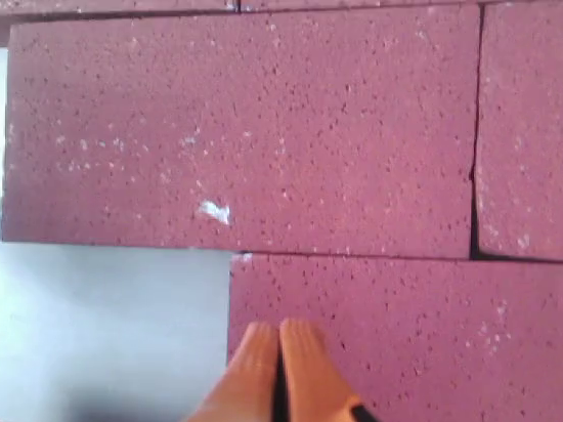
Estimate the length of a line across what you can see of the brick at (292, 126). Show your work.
Actual size ≈ 23.8 cm
Edge pixels: (7, 117), (473, 132)
Apparent size = √((473 − 7)² + (132 − 117)²) = 466 px
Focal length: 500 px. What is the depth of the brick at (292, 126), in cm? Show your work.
Distance = focal length × actual size ÷ apparent size = 500 × 23.8 ÷ 466 = 25.5 cm
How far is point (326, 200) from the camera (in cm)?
24.1
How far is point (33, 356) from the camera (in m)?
0.319
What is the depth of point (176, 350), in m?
0.304
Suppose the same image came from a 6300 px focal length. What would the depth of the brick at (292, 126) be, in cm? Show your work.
Distance = focal length × actual size ÷ apparent size = 6300 × 23.8 ÷ 466 = 321.8 cm
